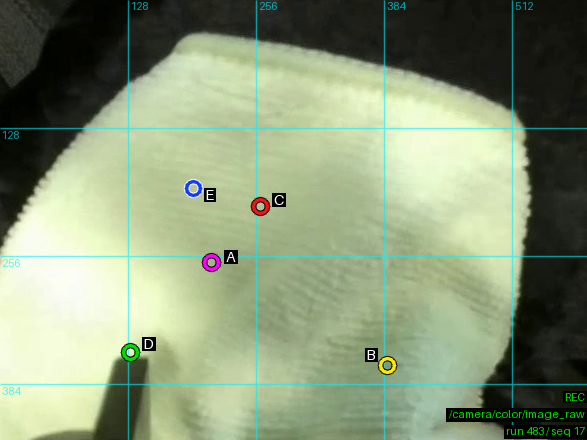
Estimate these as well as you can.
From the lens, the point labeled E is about 0.16m away.
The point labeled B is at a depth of 0.15m.
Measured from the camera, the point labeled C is 0.16m away.
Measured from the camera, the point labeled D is 0.16m away.
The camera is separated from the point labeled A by 0.16m.
